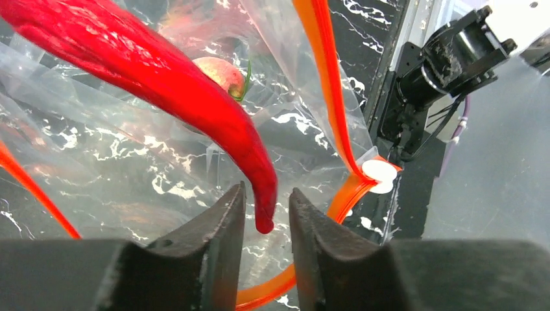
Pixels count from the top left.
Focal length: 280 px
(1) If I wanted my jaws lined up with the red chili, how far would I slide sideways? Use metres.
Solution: Probably 0.049m left.
